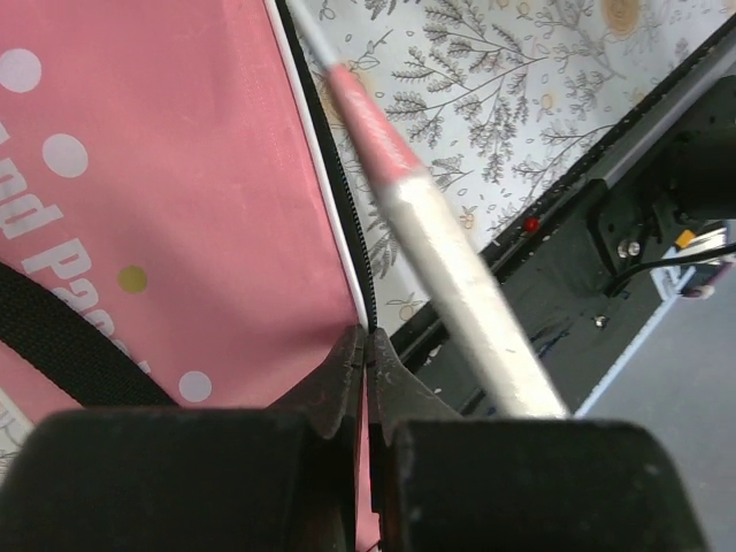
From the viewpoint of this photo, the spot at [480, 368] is 6.7 in away.
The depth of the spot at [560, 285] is 11.6 in.
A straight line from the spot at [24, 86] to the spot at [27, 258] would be 2.0 in long.
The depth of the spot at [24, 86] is 5.1 in.
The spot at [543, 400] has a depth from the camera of 6.9 in.
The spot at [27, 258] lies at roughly 5.6 in from the camera.
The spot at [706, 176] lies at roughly 11.8 in from the camera.
